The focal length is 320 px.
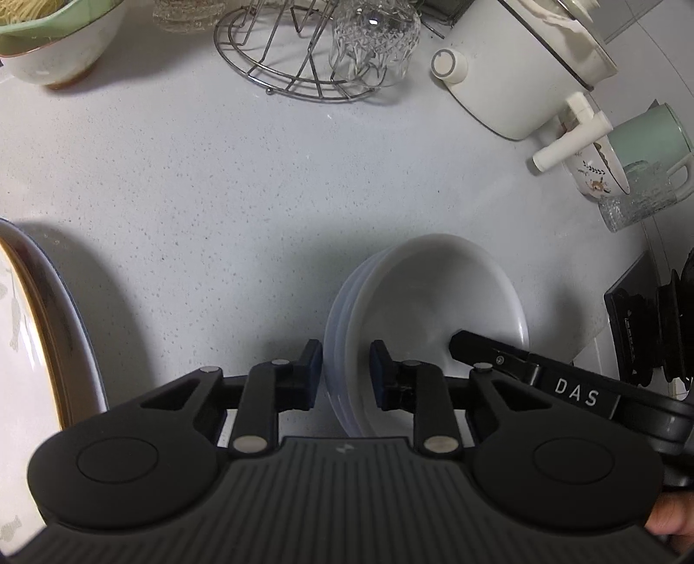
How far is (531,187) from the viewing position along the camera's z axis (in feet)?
1.087

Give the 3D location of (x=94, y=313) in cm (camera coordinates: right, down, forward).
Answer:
(-13.4, 2.2, 13.4)

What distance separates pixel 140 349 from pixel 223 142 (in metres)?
0.139

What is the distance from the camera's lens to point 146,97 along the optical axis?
178 mm

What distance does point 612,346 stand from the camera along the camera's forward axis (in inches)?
13.21

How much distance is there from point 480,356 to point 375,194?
5.20 inches

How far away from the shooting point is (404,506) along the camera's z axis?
1.70 inches

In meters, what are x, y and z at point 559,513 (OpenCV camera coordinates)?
(0.036, 0.041, 0.034)

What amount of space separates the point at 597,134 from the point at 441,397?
0.339 meters

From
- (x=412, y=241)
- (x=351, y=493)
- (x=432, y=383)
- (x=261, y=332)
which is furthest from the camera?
(x=261, y=332)

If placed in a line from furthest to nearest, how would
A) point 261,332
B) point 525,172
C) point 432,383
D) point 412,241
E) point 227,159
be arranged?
point 525,172 > point 227,159 > point 261,332 > point 412,241 > point 432,383

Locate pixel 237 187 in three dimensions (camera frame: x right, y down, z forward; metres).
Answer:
(-0.067, -0.053, 0.189)

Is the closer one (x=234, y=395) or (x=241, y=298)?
(x=234, y=395)

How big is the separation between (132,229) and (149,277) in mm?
31

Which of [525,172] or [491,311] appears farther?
[525,172]

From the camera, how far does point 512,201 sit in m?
0.302

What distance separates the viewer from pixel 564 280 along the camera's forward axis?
1.009 feet

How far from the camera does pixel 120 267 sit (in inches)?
5.78

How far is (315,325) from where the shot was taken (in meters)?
0.183

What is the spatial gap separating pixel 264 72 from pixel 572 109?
1.030ft

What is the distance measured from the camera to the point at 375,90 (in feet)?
0.883

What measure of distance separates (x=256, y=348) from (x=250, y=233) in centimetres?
6.6

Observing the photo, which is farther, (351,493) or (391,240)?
(391,240)
